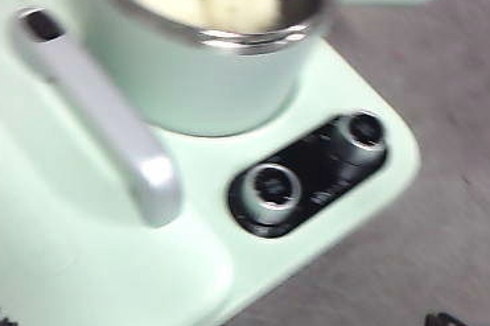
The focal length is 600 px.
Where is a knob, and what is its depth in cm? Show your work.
Pixel: (271, 190)
Edges: (247, 214), (291, 170)
Apparent size = sqrt((291 - 247)^2 + (214 - 170)^2) = 62 px
True size: about 3.8 cm
Depth = focal length * true size / apparent size = 600 * 3.8 / 62 = 36.8 cm
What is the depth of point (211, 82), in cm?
34.1
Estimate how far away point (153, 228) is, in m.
0.313
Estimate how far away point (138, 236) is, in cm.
30.9
